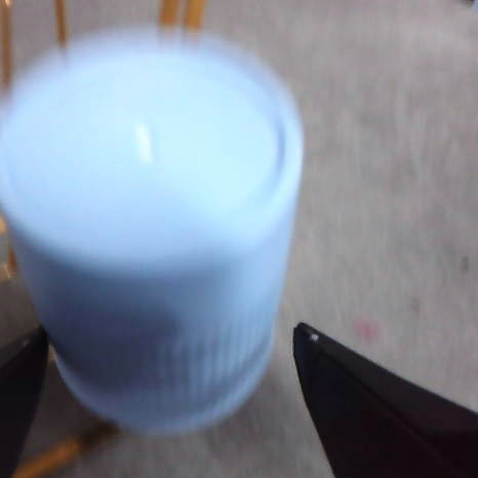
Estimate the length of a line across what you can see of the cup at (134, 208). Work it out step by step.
Actual size: about 10.1 cm
Edge pixels: (100, 415), (164, 37)
Apparent size = sqrt((164 - 100)^2 + (415 - 37)^2) = 383 px
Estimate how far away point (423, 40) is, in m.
0.465
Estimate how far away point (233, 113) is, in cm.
10.1
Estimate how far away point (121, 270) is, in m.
0.083
